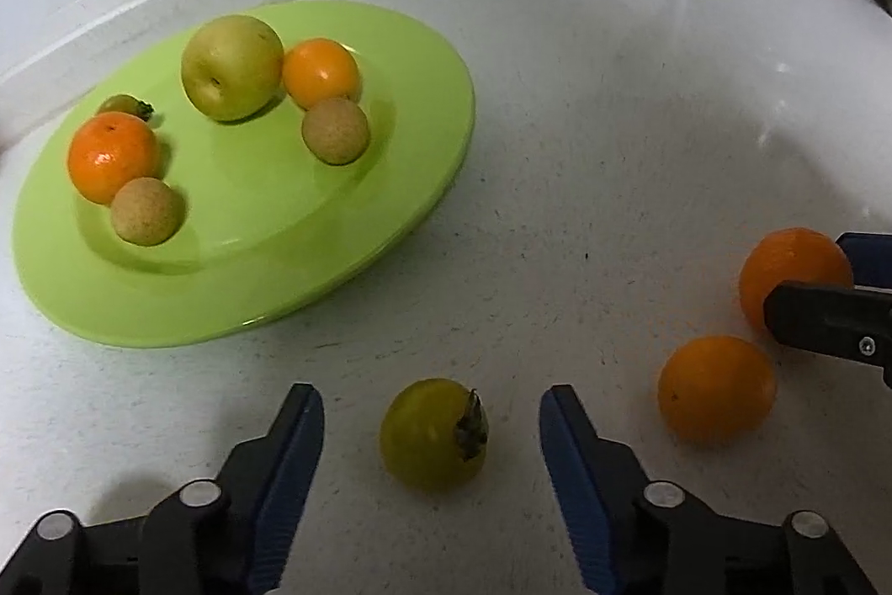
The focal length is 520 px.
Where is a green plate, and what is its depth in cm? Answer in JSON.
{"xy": [404, 207], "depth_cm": 17.0}
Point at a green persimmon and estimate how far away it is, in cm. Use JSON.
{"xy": [433, 434], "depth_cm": 11.8}
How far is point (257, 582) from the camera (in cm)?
6.3
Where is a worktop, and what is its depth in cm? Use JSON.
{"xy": [648, 98], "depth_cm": 23.1}
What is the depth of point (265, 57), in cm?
20.3
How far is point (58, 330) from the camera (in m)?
0.170
